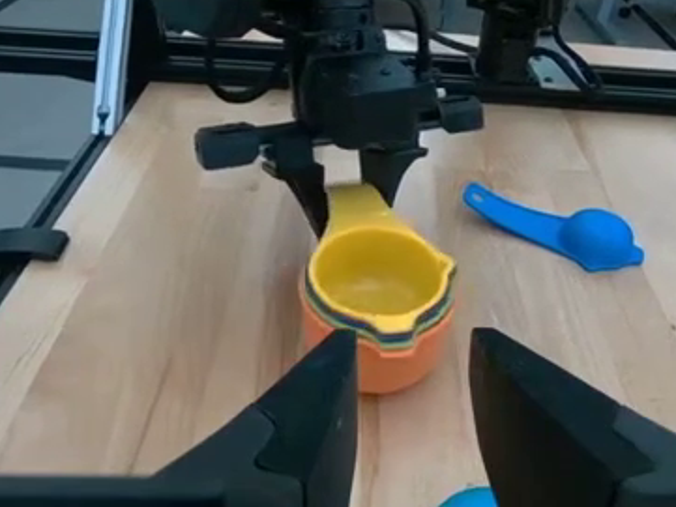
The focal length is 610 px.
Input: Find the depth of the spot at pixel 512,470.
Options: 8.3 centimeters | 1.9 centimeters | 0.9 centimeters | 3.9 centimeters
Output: 8.3 centimeters
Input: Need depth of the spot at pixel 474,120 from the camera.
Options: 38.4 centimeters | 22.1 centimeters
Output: 38.4 centimeters
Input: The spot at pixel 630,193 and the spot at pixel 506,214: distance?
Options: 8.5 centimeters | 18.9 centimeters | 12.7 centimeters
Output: 12.7 centimeters
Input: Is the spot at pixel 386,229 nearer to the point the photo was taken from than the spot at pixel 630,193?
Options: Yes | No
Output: Yes
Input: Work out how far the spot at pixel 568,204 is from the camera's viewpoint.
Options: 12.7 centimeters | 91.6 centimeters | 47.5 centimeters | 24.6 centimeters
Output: 47.5 centimeters
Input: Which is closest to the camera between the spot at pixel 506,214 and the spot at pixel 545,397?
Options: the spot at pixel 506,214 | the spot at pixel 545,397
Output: the spot at pixel 545,397
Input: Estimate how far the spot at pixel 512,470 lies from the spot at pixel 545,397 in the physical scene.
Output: 1.4 centimeters
